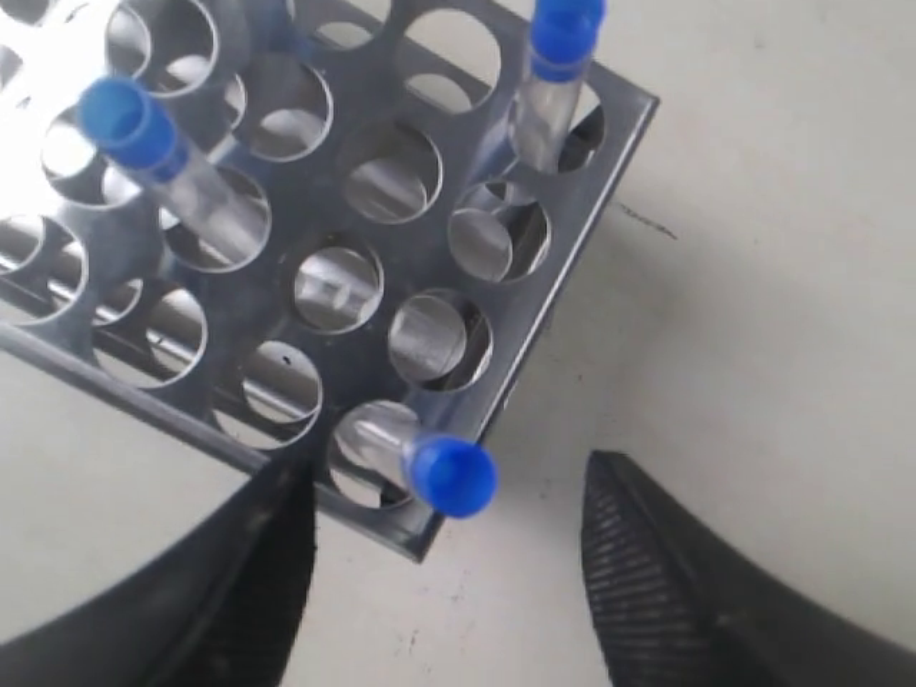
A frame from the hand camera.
Operator: Are you pointing at the rack at (540, 285) closely enough that the miss is under 0.5 in? Yes or no?
Robot: no
Operator: Camera-to-rack at (540, 285) range?
Robot: 6 in
